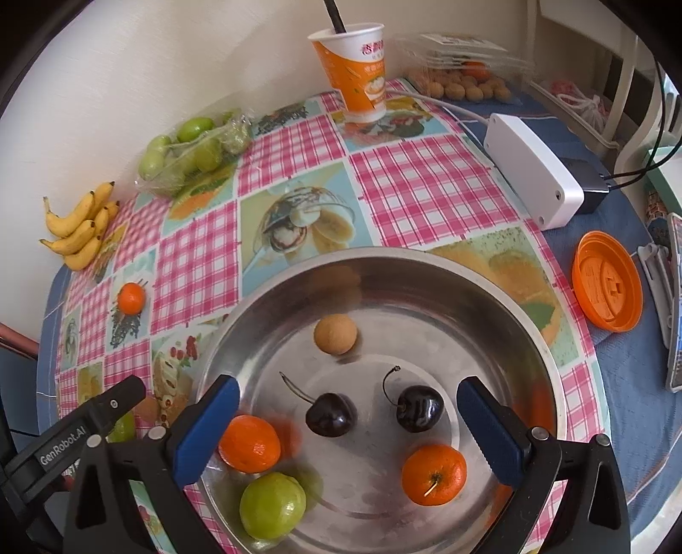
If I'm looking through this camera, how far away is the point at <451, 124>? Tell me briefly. About 229 mm from the camera.
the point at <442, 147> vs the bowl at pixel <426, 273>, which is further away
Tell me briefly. The point at <442, 147>.
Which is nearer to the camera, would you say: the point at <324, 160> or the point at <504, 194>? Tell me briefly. The point at <504, 194>, I think.
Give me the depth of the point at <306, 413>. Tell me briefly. It's about 148 mm away.
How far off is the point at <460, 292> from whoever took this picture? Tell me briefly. Looks like 143 mm.
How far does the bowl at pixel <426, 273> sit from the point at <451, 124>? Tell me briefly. Around 212 mm, point to point.
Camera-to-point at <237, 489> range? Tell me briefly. It's roughly 136 mm from the lens.
